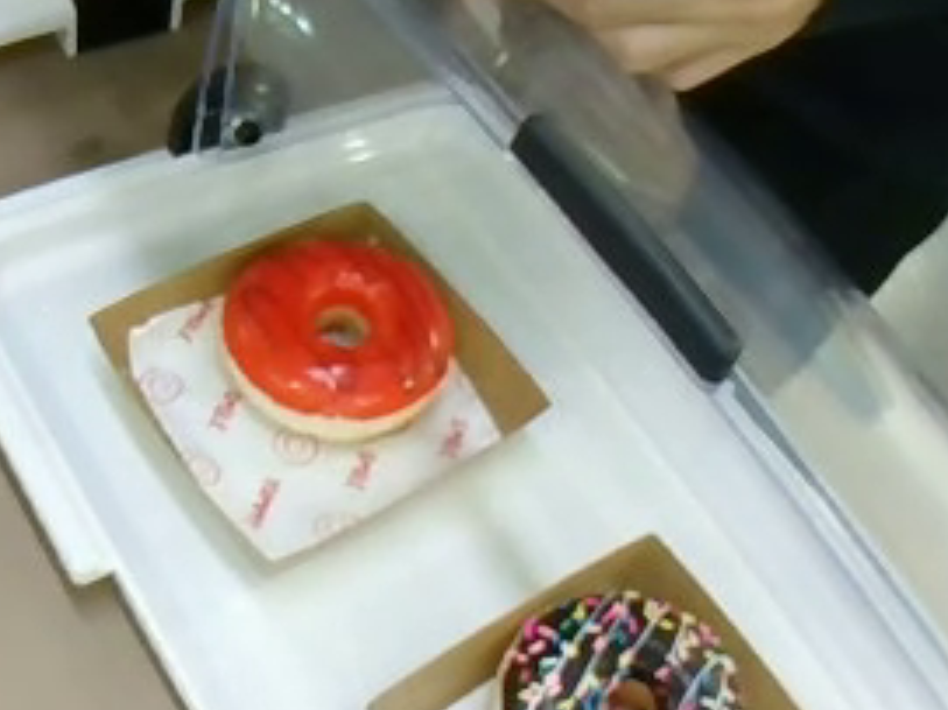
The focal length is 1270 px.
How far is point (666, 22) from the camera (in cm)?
37.0
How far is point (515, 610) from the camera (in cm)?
46.3
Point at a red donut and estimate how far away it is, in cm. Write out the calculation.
Location: (341, 327)
Opposite edges: (222, 339), (453, 339)
Size in pixels = 453 − 222 = 231 px
Actual size ≈ 9.3 cm
Depth = focal length × actual size / size in pixels = 1270 × 9.3 / 231 = 51.1 cm
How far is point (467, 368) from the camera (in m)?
0.52
